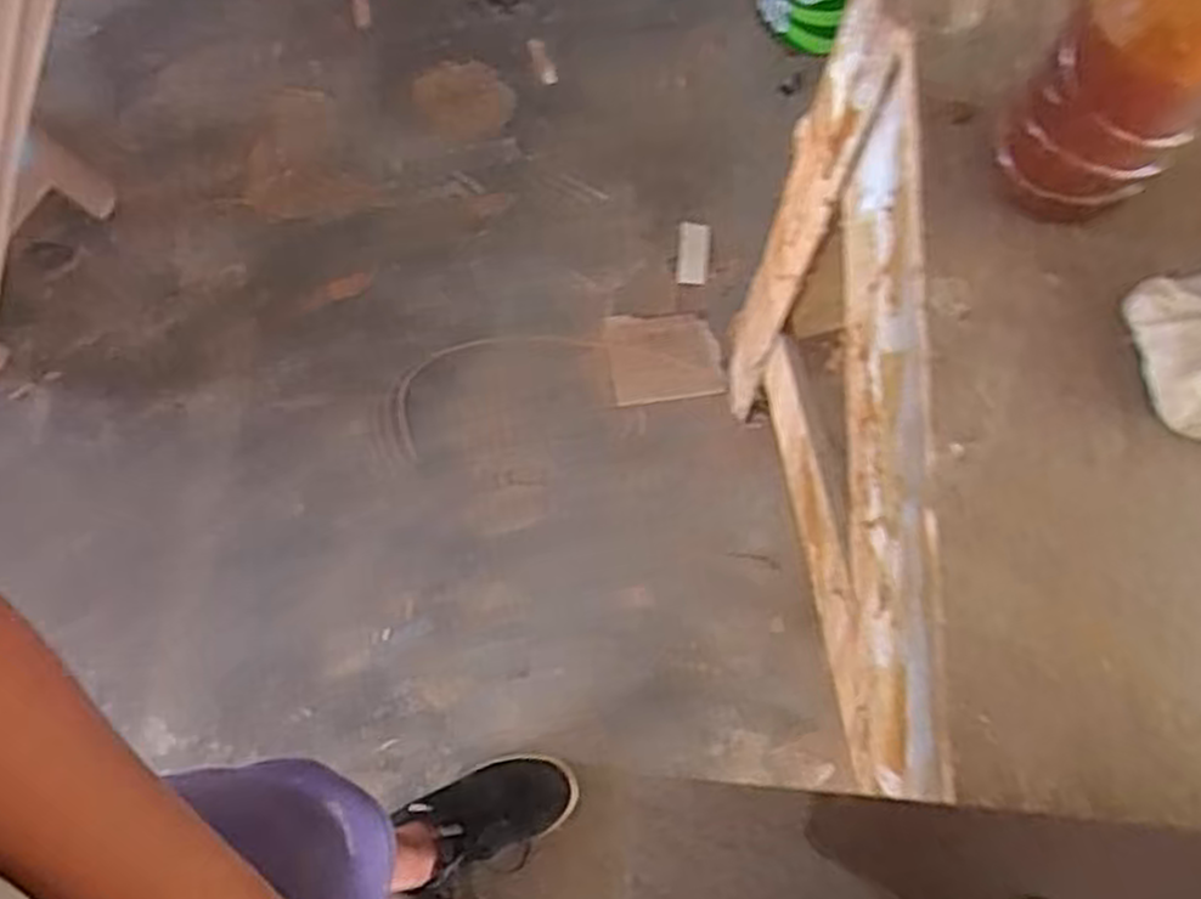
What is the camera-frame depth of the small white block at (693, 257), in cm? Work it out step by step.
Opposite edges: (695, 223), (691, 285)
Real span across the view ≈ 9.5 cm
Span in the image = √((695 − 691)² + (285 − 223)²) = 62 px
Focal length ≈ 960 px
Distance = focal length × real span / span in the image = 960 × 9.5 / 62 = 147.1 cm
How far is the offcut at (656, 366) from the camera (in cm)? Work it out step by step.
Opposite edges: (607, 359), (721, 359)
Real span across the view ≈ 16.7 cm
Span in the image = 721 − 607 = 114 px
Distance = focal length × real span / span in the image = 960 × 16.7 / 114 = 140.6 cm
